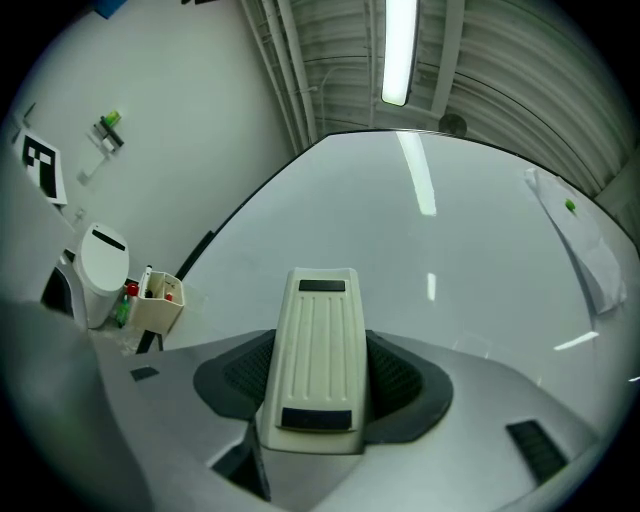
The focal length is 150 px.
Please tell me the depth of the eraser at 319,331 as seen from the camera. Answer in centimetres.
8.0 cm
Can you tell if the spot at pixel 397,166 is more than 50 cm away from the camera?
no
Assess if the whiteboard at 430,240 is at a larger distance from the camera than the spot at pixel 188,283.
no
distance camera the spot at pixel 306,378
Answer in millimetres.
64 mm
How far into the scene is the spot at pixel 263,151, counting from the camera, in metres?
1.643 m
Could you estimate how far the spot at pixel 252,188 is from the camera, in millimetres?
1844 mm
